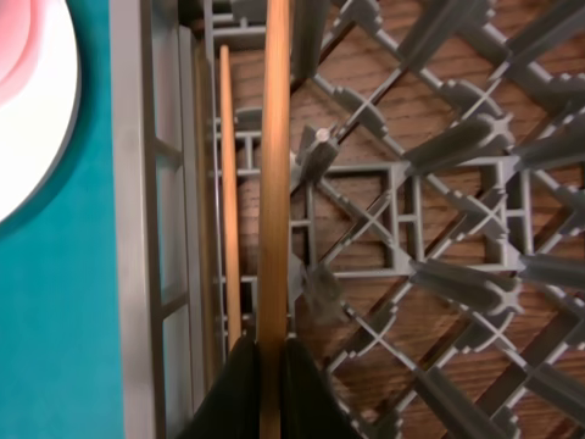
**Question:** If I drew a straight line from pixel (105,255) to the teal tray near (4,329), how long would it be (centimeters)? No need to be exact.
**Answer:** 7 cm

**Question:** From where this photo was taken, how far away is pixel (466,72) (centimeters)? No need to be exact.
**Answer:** 21 cm

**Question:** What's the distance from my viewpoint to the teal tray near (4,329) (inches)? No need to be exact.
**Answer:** 8 in

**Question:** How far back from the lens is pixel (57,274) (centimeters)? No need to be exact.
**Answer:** 20 cm

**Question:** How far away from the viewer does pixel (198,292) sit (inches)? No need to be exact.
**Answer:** 6 in

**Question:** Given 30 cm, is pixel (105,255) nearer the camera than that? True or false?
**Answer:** True

